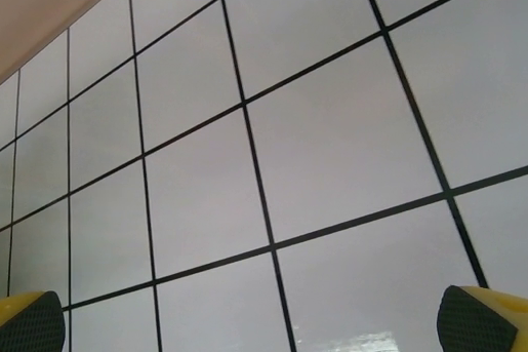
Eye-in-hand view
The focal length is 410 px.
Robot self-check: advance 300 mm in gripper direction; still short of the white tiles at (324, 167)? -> no
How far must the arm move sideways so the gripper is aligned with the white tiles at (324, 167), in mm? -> right 45 mm
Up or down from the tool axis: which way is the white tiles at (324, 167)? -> down
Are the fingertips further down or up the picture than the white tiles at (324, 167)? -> down
